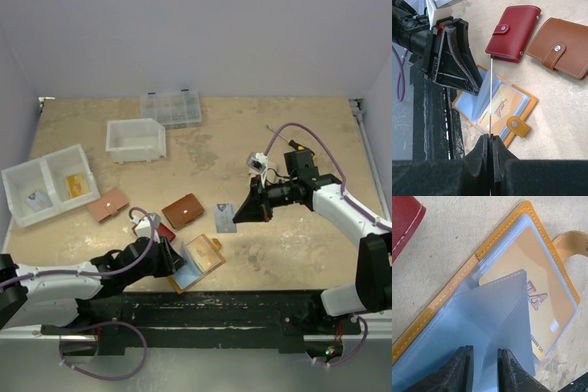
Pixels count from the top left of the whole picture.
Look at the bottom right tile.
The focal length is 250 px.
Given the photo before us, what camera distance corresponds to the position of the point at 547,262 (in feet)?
0.599

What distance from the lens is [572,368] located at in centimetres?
23.7

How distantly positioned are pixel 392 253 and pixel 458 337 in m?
0.061

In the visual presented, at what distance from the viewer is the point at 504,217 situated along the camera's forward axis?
0.563ft

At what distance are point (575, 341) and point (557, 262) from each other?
86 mm

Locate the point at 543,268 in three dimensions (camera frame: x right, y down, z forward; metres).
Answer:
(0.038, -0.018, 0.181)

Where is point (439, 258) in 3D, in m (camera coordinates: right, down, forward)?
(-0.028, -0.020, 0.145)

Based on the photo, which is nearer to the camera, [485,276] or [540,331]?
[485,276]

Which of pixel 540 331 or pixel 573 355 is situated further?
pixel 573 355

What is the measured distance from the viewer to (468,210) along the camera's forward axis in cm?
15.5

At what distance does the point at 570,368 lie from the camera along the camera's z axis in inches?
9.27

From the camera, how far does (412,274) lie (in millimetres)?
136

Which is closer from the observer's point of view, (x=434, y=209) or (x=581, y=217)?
(x=434, y=209)

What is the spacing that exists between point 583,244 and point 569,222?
0.037 meters

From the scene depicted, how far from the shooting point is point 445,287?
0.147 metres

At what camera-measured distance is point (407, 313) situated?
0.445ft

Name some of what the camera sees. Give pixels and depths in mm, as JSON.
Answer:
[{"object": "yellow-orange card", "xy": [545, 291], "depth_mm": 184}, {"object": "card holder", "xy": [422, 326], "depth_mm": 136}]

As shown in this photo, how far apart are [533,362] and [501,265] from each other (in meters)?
0.081
